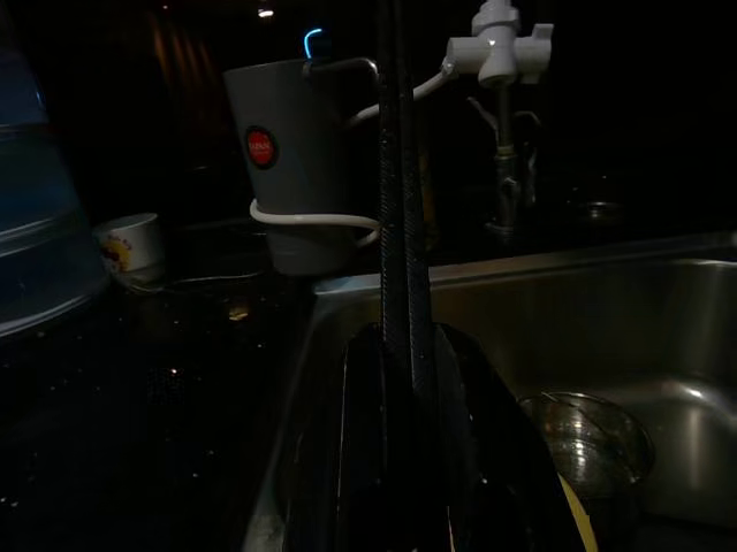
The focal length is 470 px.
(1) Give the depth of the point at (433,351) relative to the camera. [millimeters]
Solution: 93 mm
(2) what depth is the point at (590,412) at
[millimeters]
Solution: 490 mm
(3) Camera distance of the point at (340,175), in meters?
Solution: 0.539 m
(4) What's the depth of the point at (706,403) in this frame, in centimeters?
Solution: 52.6 cm
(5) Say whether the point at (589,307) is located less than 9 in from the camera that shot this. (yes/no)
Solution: no
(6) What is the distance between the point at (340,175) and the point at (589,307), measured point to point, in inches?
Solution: 12.7 in
